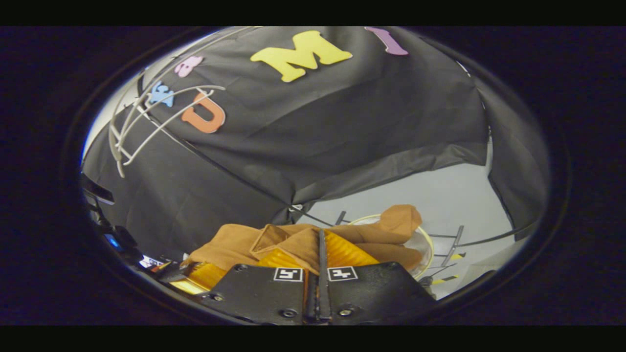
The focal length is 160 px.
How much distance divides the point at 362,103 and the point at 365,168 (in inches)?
22.85

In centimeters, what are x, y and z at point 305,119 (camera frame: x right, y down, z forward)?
(-1.7, -47.5, 85.6)

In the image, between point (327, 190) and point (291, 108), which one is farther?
point (327, 190)

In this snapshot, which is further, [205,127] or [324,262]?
[205,127]

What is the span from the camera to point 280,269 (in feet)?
0.26

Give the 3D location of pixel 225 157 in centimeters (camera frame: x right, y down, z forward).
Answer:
(-74.1, -34.0, 126.4)

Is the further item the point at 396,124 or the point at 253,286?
the point at 396,124

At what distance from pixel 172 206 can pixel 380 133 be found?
1565 millimetres

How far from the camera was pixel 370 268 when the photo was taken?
77 mm

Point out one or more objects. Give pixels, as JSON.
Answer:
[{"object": "white hamper", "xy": [424, 234]}, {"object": "brown garment", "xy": [293, 240]}]

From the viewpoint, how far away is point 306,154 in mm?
1132

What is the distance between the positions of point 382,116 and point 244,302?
96.0 centimetres

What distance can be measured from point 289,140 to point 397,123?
2.285 feet

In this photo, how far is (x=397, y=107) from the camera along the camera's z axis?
647mm

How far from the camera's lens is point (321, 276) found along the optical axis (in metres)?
0.08

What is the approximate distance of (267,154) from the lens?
119.9 cm

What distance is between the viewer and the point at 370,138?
889 millimetres

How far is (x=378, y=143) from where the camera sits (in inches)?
35.83
